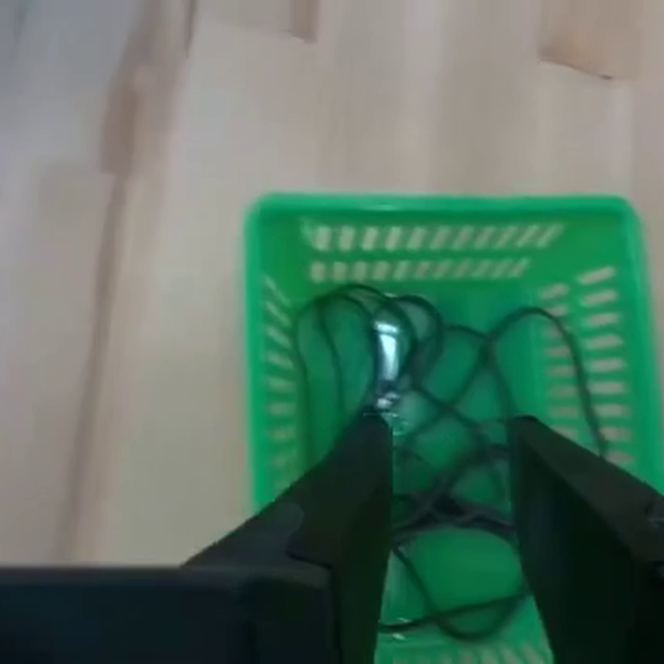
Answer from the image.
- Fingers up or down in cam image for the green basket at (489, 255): up
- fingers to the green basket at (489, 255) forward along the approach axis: 3.7 inches
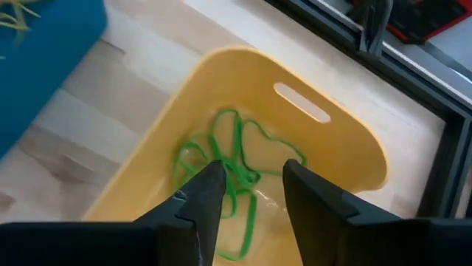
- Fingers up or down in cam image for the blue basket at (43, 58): up
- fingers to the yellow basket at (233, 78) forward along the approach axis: 3.3 inches
